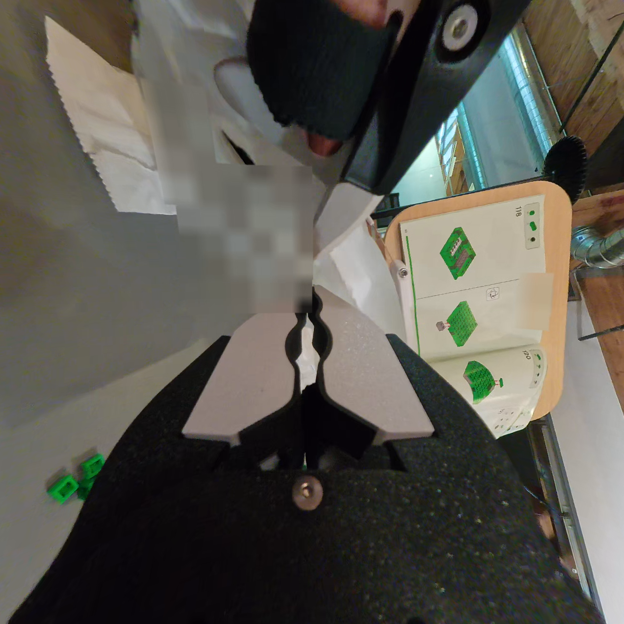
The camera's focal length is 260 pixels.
The z-distance from the camera to point (365, 161) is 0.07 m.
Seen from the camera, point (186, 430) lies at a depth of 0.06 m.
The open booklet near (473, 297) lies at roughly 0.34 m from the camera.
Of the pair point (47, 175) and point (600, 287), the one farther out is point (600, 287).
Along the depth axis, point (312, 465) lies beyond point (272, 357) by 0.04 m.
Measured point to point, point (365, 161) and point (312, 465) are 0.13 m apart.
From the lens, point (577, 480) is about 2.80 m away.
